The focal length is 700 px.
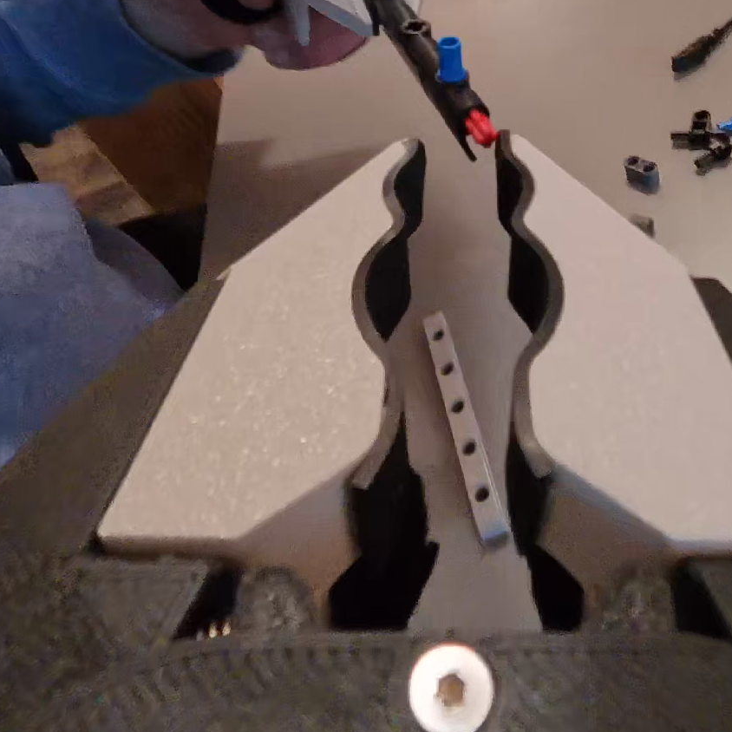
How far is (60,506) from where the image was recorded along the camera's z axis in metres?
0.075

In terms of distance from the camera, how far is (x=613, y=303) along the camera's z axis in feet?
0.285

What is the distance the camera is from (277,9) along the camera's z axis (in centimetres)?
25.7

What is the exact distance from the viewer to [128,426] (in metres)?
0.081

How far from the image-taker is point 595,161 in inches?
11.21

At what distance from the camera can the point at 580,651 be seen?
0.056m

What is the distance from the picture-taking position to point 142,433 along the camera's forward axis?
0.261 ft

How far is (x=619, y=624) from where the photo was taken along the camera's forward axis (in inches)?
2.38

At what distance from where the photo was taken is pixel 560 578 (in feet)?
0.686
